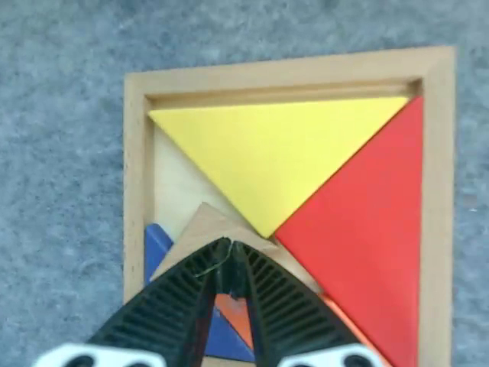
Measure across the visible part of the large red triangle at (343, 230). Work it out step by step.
Actual size ≈ 4.7 cm
Opposite edges: (278, 229), (420, 232)
Apparent size = √((420 - 278)² + (232 - 229)²) = 142 px
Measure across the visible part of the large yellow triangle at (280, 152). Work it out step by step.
Actual size ≈ 4.2 cm
Opposite edges: (278, 103), (285, 220)
Apparent size = √((285 - 278)² + (220 - 103)²) = 117 px
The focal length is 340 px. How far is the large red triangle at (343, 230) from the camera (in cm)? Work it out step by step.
Distance = focal length · actual size / apparent size = 340 · 4.7 / 142 = 11.3 cm
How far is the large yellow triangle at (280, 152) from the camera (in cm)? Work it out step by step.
Distance = focal length · actual size / apparent size = 340 · 4.2 / 117 = 12.2 cm
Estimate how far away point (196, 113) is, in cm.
13.3
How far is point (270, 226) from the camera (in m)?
0.125
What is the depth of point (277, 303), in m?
0.094
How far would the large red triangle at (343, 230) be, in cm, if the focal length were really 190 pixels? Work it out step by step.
Distance = focal length · actual size / apparent size = 190 · 4.7 / 142 = 6.3 cm
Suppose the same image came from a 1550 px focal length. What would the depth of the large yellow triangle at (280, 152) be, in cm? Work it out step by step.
Distance = focal length · actual size / apparent size = 1550 · 4.2 / 117 = 55.6 cm
